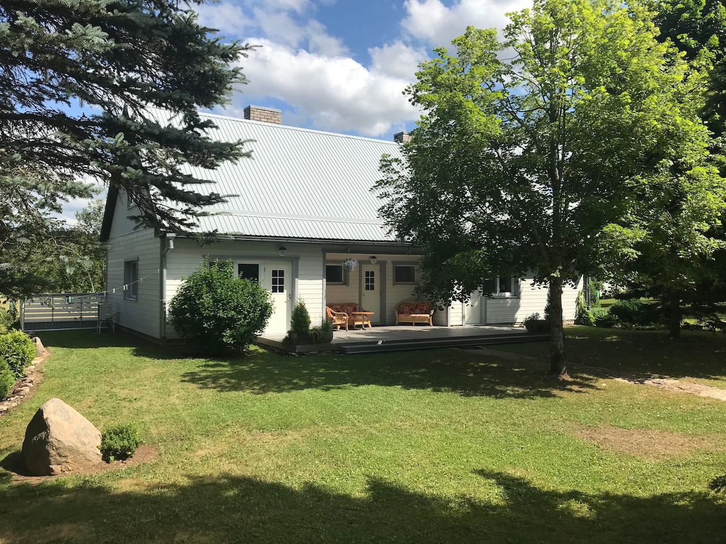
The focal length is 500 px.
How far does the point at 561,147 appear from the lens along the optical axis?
970 centimetres

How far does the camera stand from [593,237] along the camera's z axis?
27.9 feet

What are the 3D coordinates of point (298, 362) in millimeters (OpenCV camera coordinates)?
(-1507, 2115, 11734)

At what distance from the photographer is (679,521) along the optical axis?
423cm

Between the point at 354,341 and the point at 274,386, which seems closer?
the point at 274,386

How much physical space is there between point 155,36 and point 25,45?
149 cm

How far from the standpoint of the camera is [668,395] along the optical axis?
29.2 ft

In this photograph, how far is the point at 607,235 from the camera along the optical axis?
8219mm

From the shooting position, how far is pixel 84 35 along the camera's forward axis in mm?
4867

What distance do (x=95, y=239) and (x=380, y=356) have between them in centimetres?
851

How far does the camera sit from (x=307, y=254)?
1505 centimetres

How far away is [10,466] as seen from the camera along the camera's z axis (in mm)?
5566

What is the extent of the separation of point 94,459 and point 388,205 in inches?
309

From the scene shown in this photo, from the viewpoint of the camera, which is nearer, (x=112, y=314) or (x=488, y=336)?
(x=488, y=336)

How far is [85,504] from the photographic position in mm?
4562

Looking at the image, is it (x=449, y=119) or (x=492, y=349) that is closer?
(x=449, y=119)

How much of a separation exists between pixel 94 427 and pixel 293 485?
2.84m

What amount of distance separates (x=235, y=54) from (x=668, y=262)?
28.2 feet

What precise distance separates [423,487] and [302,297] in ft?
34.1

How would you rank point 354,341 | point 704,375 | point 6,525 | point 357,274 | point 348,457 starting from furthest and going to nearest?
point 357,274 > point 354,341 > point 704,375 > point 348,457 > point 6,525

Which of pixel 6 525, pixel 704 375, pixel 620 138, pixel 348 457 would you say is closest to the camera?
pixel 6 525

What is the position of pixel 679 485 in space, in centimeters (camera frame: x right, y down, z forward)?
(316, 213, 500)

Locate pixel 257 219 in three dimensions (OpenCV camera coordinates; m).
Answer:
(-3.07, -1.54, 14.58)
